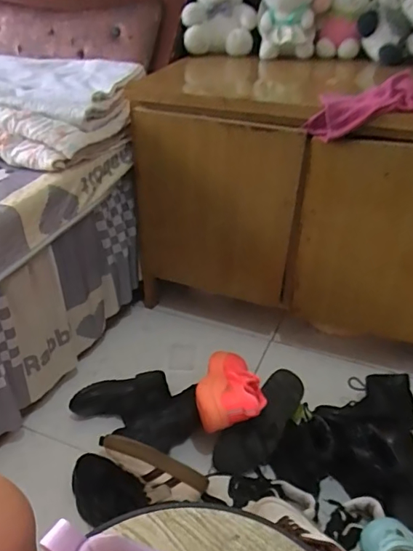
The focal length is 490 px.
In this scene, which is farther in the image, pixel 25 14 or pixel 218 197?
pixel 25 14

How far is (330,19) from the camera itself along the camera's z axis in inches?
46.79

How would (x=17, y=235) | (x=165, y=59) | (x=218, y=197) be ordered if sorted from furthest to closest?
(x=165, y=59)
(x=218, y=197)
(x=17, y=235)

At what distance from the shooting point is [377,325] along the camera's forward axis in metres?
1.072

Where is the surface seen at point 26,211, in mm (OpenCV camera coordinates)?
(-320, -112, 863)

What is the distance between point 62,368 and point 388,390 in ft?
2.229

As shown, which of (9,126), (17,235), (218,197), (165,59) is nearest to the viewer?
(17,235)

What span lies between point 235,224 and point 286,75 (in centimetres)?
39.4

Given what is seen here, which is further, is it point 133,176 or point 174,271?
point 174,271

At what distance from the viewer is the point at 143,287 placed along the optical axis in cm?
129.4

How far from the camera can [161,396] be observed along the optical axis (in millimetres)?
1000

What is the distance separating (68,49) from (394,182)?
0.867 m

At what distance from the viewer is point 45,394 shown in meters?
1.012

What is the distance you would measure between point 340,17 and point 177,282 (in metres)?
0.710

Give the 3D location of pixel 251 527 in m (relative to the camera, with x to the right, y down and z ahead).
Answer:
(0.039, 0.218, 0.407)

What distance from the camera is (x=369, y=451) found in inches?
32.00

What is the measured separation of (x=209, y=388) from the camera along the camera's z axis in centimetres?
87.7

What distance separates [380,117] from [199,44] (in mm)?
535

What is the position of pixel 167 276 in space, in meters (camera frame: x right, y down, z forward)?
(-0.101, 0.004, 1.257)

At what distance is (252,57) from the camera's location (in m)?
1.266

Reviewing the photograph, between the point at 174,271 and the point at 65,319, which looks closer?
the point at 65,319

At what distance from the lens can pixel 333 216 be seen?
976 millimetres

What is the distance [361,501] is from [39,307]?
67.0cm
